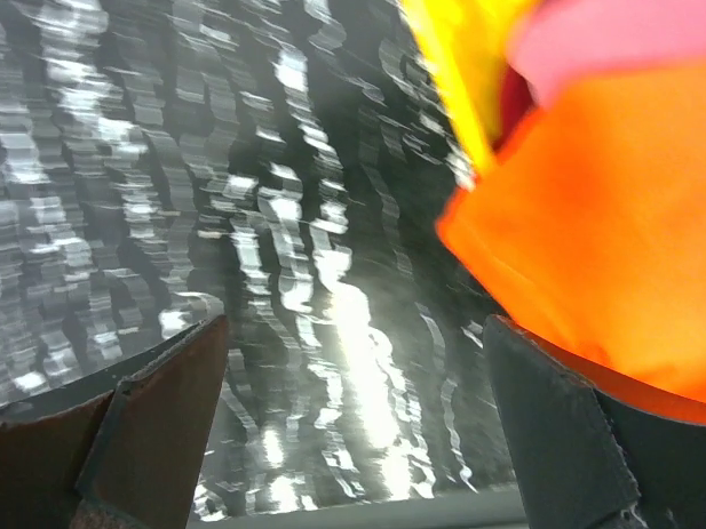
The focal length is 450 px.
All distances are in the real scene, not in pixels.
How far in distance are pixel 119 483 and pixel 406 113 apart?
1.019ft

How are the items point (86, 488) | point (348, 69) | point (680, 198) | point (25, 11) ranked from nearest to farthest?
point (86, 488) → point (680, 198) → point (348, 69) → point (25, 11)

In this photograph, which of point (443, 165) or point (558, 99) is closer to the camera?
point (558, 99)

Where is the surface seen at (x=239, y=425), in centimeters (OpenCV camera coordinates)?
(-10.3, 14.7, 40.5)

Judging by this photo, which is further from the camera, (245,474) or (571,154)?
(245,474)

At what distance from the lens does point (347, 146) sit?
356 mm

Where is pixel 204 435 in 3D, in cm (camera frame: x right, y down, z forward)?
(-4.2, 4.9, 12.6)

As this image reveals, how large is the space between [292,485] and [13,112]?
1.586ft

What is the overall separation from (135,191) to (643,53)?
1.354 ft

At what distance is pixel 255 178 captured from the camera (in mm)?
386

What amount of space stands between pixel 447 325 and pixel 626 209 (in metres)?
0.155

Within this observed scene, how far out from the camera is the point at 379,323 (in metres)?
0.355

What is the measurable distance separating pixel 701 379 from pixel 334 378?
0.246 m

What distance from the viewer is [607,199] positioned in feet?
0.710

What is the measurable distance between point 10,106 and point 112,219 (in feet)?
0.611

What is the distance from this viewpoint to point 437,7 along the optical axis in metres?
0.285

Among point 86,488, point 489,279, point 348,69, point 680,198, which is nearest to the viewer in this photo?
point 86,488

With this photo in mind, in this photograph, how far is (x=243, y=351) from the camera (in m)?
0.399

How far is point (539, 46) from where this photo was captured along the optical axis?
23.5cm

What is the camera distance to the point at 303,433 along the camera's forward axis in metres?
0.383

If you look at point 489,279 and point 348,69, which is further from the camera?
point 348,69

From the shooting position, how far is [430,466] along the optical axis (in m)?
0.347

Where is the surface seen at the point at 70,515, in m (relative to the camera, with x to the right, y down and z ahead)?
(-0.045, 0.040, 0.071)
